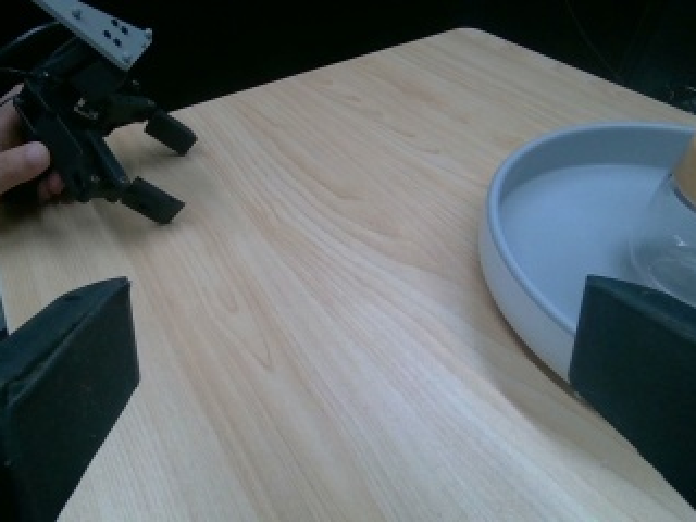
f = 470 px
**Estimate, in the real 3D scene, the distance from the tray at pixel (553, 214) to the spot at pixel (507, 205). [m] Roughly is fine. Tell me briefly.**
~0.03 m

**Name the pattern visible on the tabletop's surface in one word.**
Woodgrain

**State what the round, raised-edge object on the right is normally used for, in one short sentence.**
It is normally used for holding or carrying items.

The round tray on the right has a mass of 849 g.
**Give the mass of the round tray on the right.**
849 g

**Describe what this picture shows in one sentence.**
A light wooden table holds a round grey tray with a clear container in it on the right, while a hand holds a black gripper at the upper left and two dark gripper fingers show in the foreground.

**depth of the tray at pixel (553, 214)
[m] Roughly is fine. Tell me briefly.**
Looks like 0.35 m.

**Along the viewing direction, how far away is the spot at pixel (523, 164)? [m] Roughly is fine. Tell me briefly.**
Roughly 0.34 m from the viewpoint.

